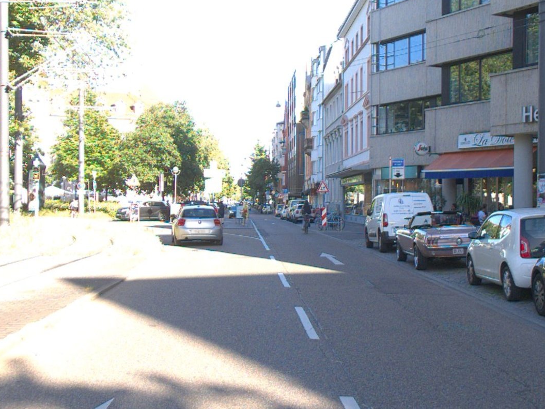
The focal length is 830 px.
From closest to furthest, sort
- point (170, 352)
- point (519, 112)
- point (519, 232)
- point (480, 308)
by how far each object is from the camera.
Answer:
1. point (170, 352)
2. point (480, 308)
3. point (519, 232)
4. point (519, 112)

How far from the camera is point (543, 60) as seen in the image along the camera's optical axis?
22957 millimetres

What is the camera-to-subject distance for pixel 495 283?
1645 centimetres

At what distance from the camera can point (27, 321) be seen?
9.92 m

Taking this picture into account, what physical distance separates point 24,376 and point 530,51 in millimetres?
24216

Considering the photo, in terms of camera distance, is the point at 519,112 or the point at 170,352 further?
the point at 519,112

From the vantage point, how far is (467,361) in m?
8.44

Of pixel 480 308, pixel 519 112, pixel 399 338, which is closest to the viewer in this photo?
pixel 399 338

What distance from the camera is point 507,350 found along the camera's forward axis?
920 cm

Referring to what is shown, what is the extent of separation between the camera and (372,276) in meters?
17.8

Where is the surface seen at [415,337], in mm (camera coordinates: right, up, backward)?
(1688, -1489, -9860)

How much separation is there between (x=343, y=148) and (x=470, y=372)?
65.8 m

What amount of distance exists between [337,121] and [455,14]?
41.7 m

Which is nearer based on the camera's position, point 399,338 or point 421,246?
point 399,338

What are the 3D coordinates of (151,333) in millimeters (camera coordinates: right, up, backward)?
(-1420, -1439, -9824)

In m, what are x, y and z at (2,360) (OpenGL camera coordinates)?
(-2.61, -1.43, -8.07)

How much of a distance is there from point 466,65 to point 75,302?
1200 inches

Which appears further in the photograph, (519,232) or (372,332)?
(519,232)

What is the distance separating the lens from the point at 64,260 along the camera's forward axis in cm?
2124

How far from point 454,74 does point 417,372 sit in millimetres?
32363

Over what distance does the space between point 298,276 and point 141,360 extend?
968cm

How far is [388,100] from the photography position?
175 feet

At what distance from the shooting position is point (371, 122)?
190 ft
